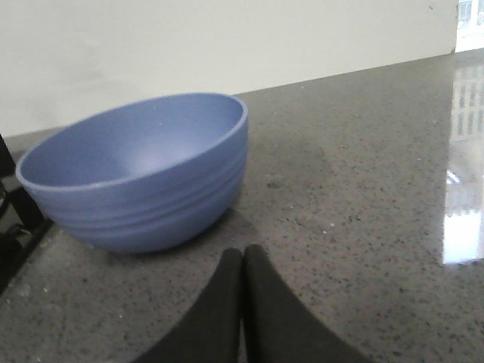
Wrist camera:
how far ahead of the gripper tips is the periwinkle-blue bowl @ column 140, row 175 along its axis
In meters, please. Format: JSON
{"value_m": 0.071}
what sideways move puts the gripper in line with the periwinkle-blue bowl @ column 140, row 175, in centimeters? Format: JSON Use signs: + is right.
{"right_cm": -5.1}
